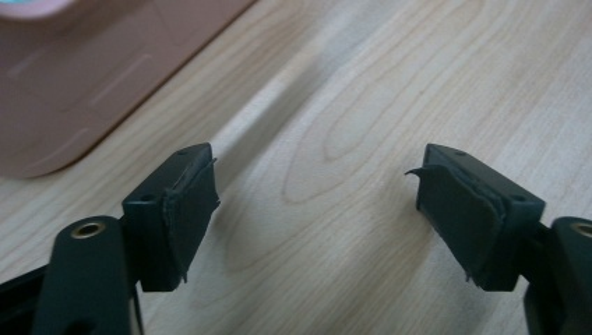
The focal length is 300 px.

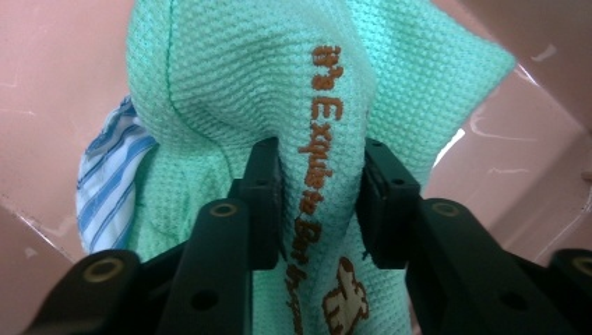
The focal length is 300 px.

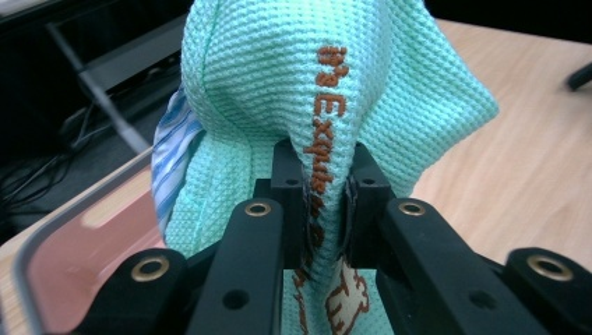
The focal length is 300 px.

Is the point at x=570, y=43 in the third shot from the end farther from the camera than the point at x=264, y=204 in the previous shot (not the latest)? yes
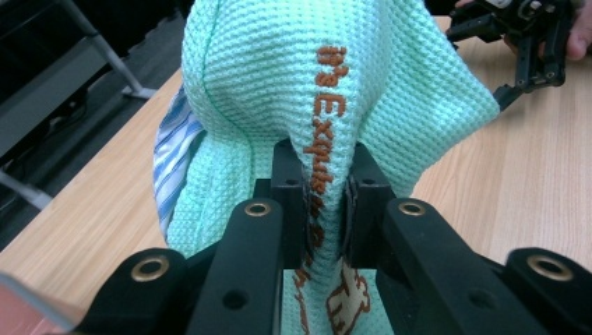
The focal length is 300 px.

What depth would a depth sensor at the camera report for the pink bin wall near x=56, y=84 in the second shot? about 0.117 meters
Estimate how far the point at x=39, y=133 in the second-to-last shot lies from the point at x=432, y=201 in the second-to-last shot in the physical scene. about 1.779 meters
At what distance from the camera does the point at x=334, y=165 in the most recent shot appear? about 0.090 meters
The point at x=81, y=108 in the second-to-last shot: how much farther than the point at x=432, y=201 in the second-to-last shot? about 1.238 meters
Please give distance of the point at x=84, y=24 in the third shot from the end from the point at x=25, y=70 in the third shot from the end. about 0.029 meters
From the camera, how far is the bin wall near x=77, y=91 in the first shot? about 0.097 meters
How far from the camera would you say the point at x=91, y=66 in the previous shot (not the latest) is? about 1.492 meters
